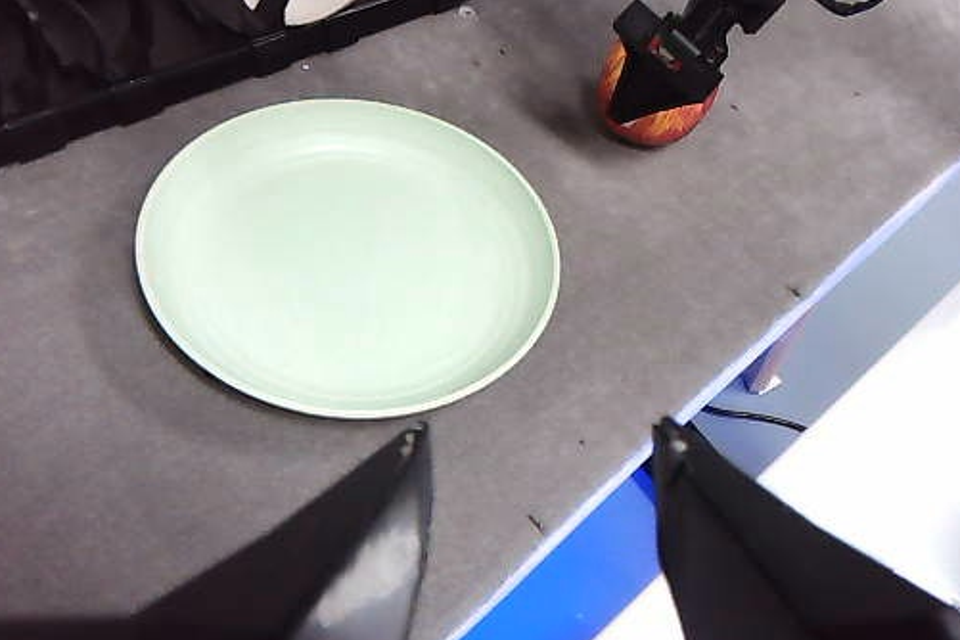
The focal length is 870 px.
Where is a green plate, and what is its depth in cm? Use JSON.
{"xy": [343, 253], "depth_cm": 44.1}
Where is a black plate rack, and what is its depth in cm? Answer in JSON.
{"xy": [62, 62], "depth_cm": 45.9}
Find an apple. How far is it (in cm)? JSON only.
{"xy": [658, 129], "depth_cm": 53.5}
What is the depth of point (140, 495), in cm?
35.0
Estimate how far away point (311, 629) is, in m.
0.081
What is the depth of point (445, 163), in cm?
48.5
